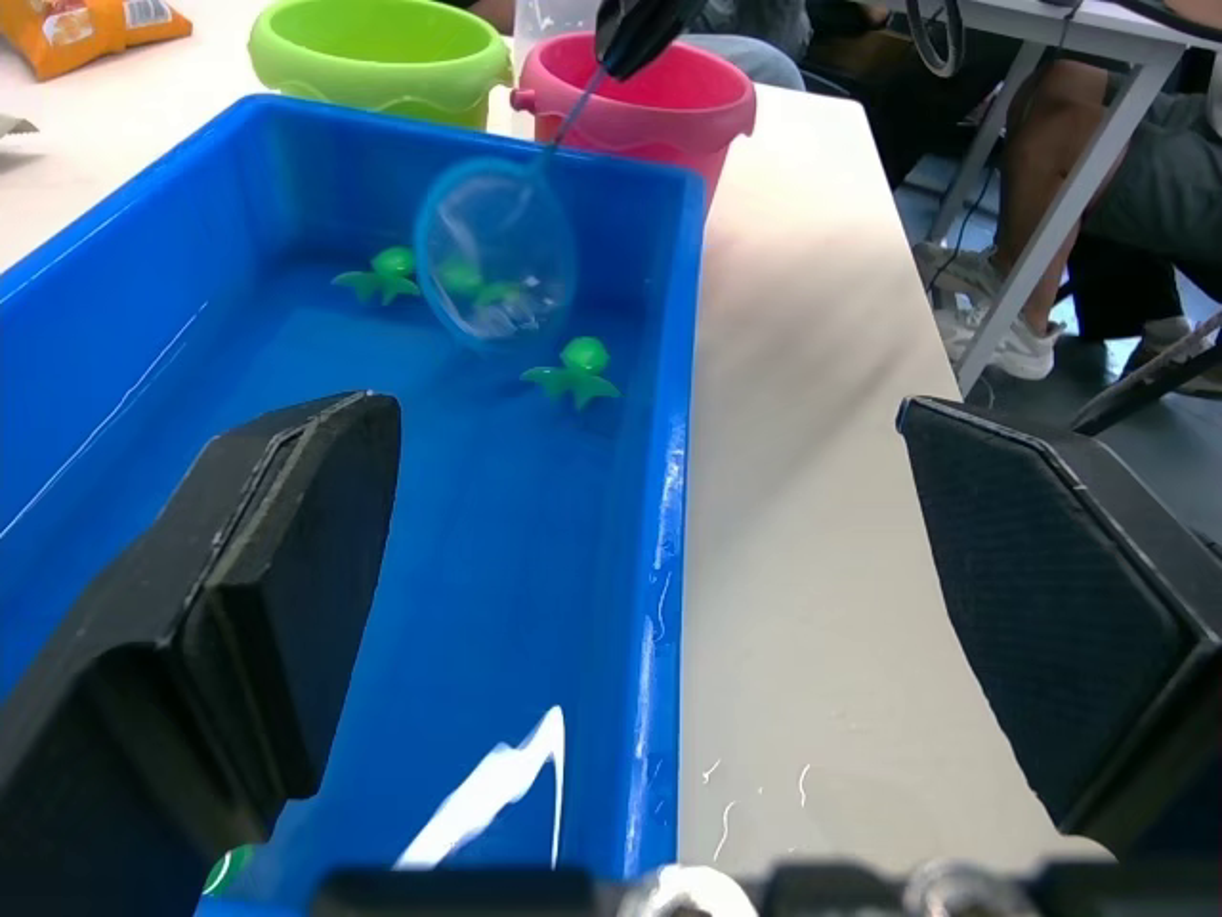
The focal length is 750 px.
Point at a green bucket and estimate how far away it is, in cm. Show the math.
Pixel: (401, 77)
Opposite edges: (254, 28), (511, 75)
Apparent size = √((511 - 254)² + (75 - 28)²) = 261 px
Real size ≈ 11.4 cm
Distance from the camera = focal length × real size / apparent size = 750 × 11.4 / 261 = 32.8 cm
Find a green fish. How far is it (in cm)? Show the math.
Pixel: (583, 358)
Opposite edges: (560, 355), (579, 409)
Apparent size = √((579 - 560)² + (409 - 355)²) = 57 px
Real size ≈ 2.3 cm
Distance from the camera = focal length × real size / apparent size = 750 × 2.3 / 57 = 30.3 cm
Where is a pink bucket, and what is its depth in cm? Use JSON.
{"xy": [680, 113], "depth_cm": 32.0}
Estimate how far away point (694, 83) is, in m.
0.384
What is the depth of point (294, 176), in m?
0.323
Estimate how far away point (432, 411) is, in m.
0.285
